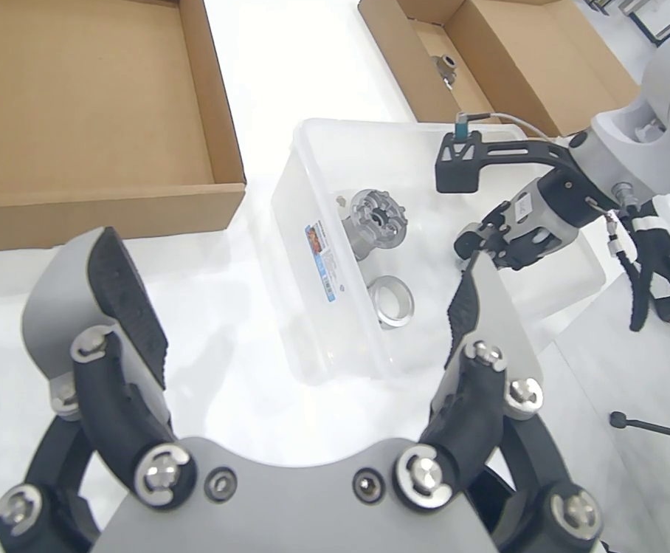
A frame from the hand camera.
Give an estimate of the distance between the flanged hub near (378, 215) and the bin near (299, 328). [centimeters] A rough figure will do. Just the number.
=> 12
Can you tell how far the spot at pixel (181, 187) is from the camera in centimeters? A rough figure will do. Just the number.
=> 22
How far off is the bin near (299, 328) from whoever took this picture in centimeters? A rough figure will do. Just the number.
=> 31
In this image, which is closer: the small coloured sticker near (323, 250) or the spot at pixel (631, 374)?
=> small coloured sticker near (323, 250)
distance from camera to the spot at pixel (519, 498) in centimeters? A rough figure will do. Just the number.
=> 8
i need the depth for the flanged hub near (378, 215)
[centimeters] A rough figure will do. Just the number.
=> 32
How far off is the spot at pixel (631, 374) from the small coloured sticker near (323, 250) in centimeters? A rough figure will do. Just the number.
=> 169
